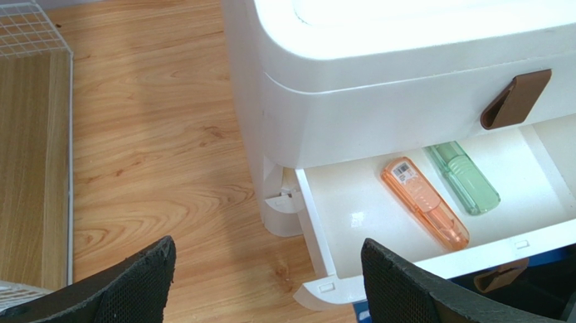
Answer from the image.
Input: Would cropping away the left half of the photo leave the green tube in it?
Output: yes
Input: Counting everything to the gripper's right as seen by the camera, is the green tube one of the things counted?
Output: yes
